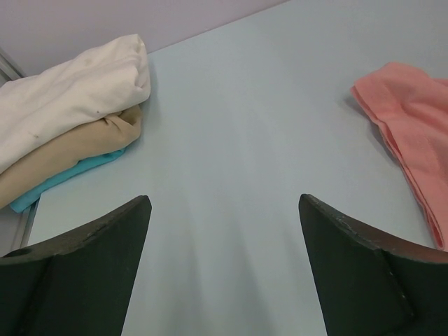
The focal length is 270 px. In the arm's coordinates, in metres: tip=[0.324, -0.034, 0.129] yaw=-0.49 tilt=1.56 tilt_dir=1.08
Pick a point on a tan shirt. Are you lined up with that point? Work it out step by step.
Tan shirt: pixel (70, 151)
Where the gripper would land if lowered straight down: (261, 272)
Offset right in the picture ~ -0.212 m
Offset up in the picture ~ 0.147 m
Picture right, in the arm's axes = (cos(yaw), sin(yaw)) = (cos(-0.49), sin(-0.49)) = (0.882, -0.471)
Picture up, in the arm's axes = (-sin(yaw), cos(yaw)) = (0.471, 0.882)
Move = offset right * picture right + offset up * picture up = -0.212 * (0.882, -0.471) + 0.147 * (0.471, 0.882) = (-0.118, 0.230) m
Goal = tip + move = (0.324, -0.034) + (-0.118, 0.230) = (0.206, 0.196) m
Distance to move = sqrt((-0.118)**2 + 0.230**2) = 0.259 m
Lined up (within 0.02 m)? 0.259 >= 0.02, so no
